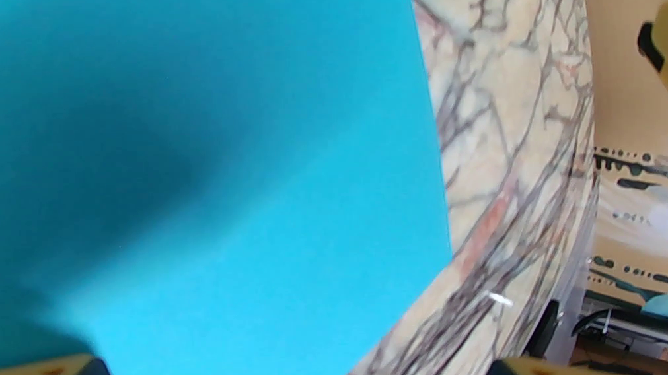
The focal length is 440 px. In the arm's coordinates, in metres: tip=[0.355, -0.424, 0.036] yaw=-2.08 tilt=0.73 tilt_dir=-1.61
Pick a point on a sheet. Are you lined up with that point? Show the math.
Sheet: at (166, 108)
Going straight down, the gripper lands at: (210, 325)
Error right in the picture ≈ -0.009 m
Error up in the picture ≈ 0.058 m
Picture right, in the arm's axes = (cos(yaw), sin(yaw)) = (cos(-2.08), sin(-2.08)) = (-0.487, -0.873)
Picture up, in the arm's axes = (-sin(yaw), cos(yaw)) = (0.873, -0.487)
Move = error right × picture right + error up × picture up = -0.009 × (-0.487, -0.873) + 0.058 × (0.873, -0.487) = (0.055, -0.020) m
Target = tip + move = (0.355, -0.424) + (0.055, -0.020) = (0.410, -0.444) m
Distance to move = √(0.055² + (-0.020)²) = 0.059 m
Lined up (within 0.02 m)? 0.059 ≥ 0.02, so no
